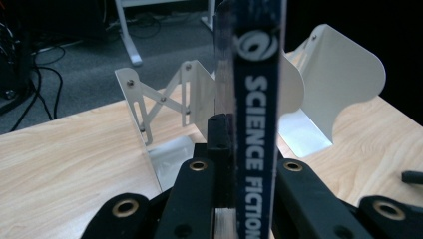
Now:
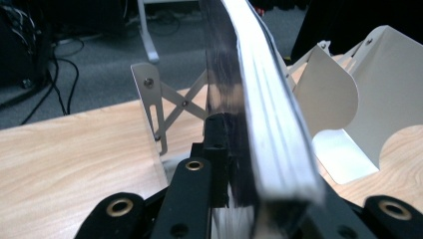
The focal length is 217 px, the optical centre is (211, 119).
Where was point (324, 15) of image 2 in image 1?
[296, 11]
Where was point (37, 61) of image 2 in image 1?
[18, 70]
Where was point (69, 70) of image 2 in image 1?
[52, 78]
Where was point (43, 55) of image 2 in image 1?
[24, 64]
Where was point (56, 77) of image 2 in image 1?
[39, 85]
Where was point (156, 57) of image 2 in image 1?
[139, 60]
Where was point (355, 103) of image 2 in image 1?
[300, 88]
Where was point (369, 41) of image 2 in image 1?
[314, 37]
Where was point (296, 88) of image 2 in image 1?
hidden
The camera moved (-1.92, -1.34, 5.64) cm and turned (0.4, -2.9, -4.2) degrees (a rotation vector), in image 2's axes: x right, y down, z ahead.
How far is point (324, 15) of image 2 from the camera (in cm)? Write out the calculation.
Match in image 1: (296, 11)
Lens distortion: small
Without the rotation = (296, 11) rotated by (-0.4, 2.9, 4.2) degrees = (316, 18)
Disparity in x = 316 - 324 = -8 px, too small to triangulate
Depth ~ 130.2 cm
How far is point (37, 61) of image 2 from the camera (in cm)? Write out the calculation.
Match in image 1: (18, 70)
Lens distortion: small
Without the rotation = (18, 70) rotated by (-0.4, 2.9, 4.2) degrees = (41, 61)
Disparity in x = 41 - 37 = 4 px, too small to triangulate
Depth ~ 125.2 cm
